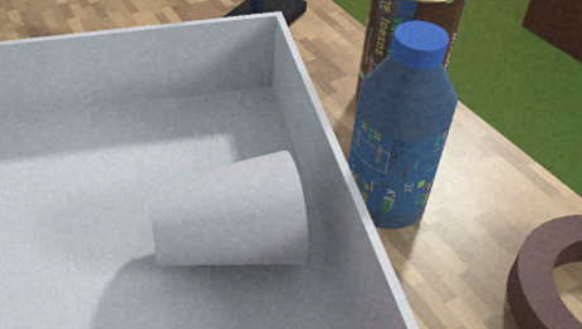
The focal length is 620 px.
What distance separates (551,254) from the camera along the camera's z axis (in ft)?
1.353

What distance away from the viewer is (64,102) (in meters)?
0.502

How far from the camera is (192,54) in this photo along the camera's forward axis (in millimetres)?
500

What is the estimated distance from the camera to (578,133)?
1.491 m

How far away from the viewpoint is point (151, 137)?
491mm

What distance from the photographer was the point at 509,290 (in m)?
0.414

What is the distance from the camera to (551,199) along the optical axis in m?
0.477

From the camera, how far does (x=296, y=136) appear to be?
484mm
